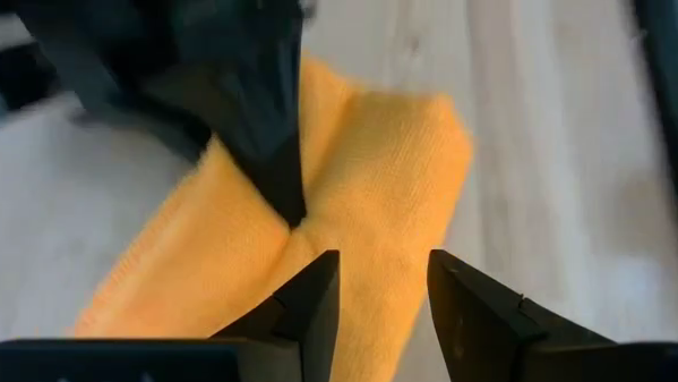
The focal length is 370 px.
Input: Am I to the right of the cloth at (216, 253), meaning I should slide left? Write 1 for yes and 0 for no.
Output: 1
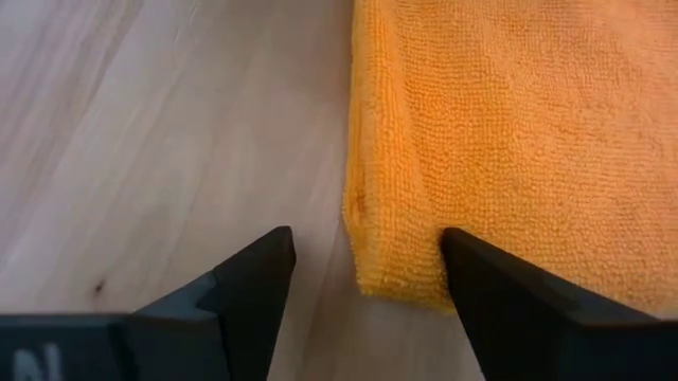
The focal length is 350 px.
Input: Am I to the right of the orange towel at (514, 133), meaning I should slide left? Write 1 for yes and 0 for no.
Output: 0
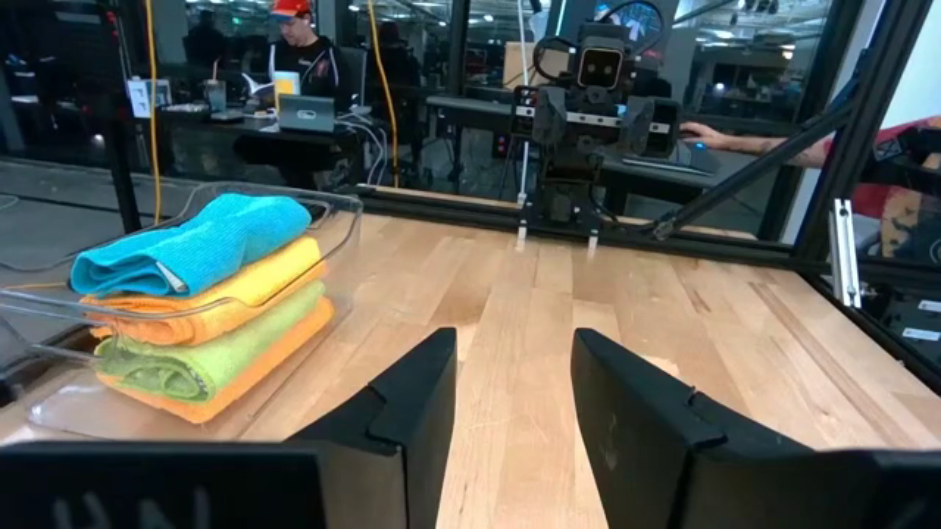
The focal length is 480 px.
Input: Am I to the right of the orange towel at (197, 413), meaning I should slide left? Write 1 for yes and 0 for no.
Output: 1
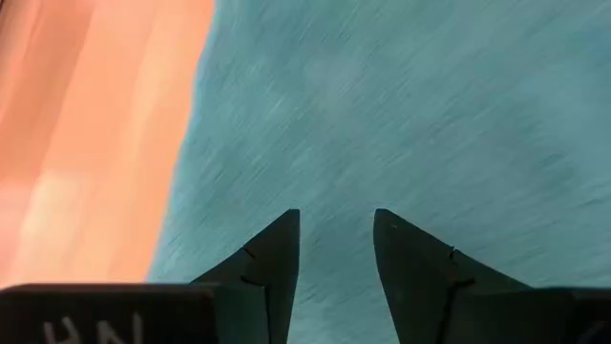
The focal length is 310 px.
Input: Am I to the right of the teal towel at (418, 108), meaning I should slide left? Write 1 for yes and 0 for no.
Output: 0
